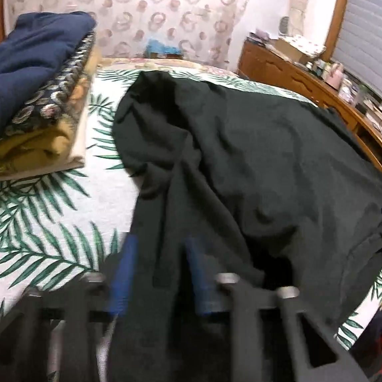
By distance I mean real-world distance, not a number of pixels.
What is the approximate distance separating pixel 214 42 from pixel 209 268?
88.46 inches

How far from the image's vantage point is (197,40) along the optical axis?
1.650m

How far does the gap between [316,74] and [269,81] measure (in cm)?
47.2

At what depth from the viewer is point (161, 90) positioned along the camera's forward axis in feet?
0.692

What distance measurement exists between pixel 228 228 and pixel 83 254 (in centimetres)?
9.6

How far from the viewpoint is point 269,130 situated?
23.4 centimetres

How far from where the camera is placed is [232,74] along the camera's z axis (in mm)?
1318

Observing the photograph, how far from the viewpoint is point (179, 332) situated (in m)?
0.095

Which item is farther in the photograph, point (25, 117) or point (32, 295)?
point (25, 117)

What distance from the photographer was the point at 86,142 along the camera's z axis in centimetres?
17.1

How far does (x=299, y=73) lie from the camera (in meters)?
1.283

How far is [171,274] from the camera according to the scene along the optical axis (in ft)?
0.376

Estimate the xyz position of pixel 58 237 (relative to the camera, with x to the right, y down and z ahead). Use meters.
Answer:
(-0.086, 0.031, 0.113)

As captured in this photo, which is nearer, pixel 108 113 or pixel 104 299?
pixel 104 299

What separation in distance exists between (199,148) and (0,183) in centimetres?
18.1

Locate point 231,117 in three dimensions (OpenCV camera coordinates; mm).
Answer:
(49, -84, 225)

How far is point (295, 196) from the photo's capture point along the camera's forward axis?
16.8 centimetres

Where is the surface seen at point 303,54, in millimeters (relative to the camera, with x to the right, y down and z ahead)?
(1015, -1135, 1282)

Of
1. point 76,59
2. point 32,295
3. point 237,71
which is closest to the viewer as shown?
point 32,295

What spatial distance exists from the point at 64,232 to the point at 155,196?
71mm

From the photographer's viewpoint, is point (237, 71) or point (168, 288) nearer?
point (168, 288)

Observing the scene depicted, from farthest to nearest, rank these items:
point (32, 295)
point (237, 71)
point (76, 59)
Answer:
point (237, 71) > point (76, 59) > point (32, 295)

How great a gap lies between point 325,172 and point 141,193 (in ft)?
0.696
